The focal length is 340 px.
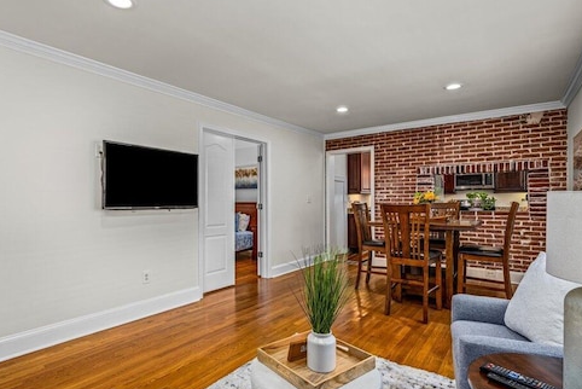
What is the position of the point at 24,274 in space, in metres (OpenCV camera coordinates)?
(-2.07, 0.62, 2.50)

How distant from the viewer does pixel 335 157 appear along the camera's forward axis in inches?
298

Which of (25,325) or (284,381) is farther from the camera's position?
(25,325)

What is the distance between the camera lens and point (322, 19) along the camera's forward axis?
247 cm

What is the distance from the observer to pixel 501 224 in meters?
5.05

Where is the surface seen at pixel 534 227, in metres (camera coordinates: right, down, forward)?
(3.24, 0.46, 4.84)

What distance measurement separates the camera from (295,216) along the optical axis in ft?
18.8

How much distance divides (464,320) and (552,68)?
2760mm

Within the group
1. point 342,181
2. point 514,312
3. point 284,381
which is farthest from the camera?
point 342,181

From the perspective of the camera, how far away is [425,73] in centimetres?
352

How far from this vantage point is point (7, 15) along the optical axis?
2249mm

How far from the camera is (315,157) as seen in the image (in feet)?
20.8

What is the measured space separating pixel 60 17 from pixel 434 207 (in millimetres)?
3981

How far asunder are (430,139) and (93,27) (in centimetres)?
471

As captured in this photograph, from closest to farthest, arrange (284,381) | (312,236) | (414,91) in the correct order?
(284,381)
(414,91)
(312,236)

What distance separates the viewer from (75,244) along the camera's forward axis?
9.29 ft

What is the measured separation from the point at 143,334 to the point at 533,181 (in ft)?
16.9

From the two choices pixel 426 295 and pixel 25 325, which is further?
pixel 426 295

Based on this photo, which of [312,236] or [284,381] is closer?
[284,381]

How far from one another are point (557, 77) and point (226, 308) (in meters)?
4.17

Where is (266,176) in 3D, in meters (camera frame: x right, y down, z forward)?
(-0.38, -0.25, 5.15)

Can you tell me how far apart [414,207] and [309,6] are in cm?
201

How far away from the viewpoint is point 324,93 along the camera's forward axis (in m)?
4.09
